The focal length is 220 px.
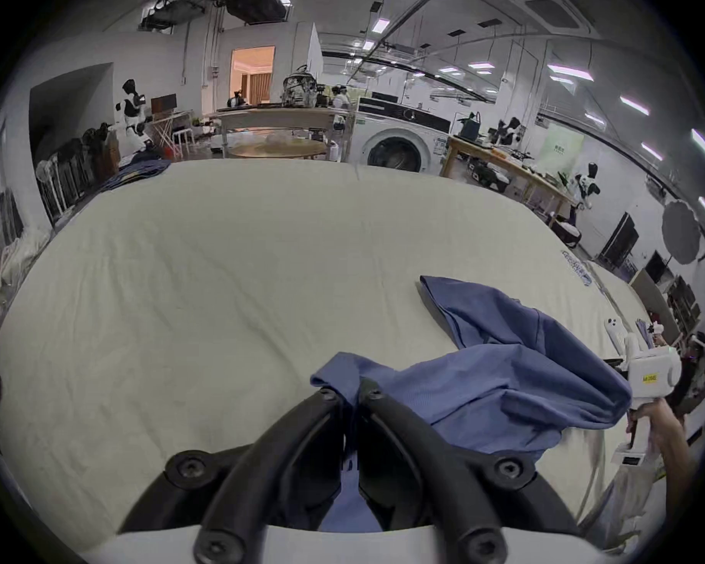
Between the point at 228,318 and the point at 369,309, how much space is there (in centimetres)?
17.9

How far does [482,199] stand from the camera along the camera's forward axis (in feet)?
2.48

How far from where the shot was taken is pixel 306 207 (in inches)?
17.59

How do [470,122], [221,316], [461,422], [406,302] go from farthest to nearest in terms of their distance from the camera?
[470,122], [406,302], [221,316], [461,422]

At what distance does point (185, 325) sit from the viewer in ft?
0.69

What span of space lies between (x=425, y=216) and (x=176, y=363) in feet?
1.85

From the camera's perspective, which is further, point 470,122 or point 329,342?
point 470,122

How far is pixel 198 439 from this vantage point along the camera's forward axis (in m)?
0.14

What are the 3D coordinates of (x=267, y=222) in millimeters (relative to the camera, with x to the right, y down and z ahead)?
(-159, -113, 384)

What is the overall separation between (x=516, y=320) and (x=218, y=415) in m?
0.39

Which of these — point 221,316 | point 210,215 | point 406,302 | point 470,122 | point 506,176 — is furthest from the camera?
point 506,176

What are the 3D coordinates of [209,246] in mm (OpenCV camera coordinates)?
(-238, -60, 311)

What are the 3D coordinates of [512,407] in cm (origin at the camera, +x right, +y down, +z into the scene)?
(16.1, 12.4, 15.7)

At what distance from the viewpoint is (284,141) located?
147.7 cm

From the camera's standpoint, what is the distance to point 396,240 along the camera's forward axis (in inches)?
16.17

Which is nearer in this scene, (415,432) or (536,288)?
(415,432)

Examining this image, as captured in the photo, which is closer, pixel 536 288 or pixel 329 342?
pixel 329 342

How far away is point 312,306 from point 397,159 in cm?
132.4

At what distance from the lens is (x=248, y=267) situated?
0.30 meters

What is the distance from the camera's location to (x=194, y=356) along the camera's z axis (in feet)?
0.62

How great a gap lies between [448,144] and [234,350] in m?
1.63

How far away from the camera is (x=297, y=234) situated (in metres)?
0.37

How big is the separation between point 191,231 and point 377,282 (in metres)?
0.35
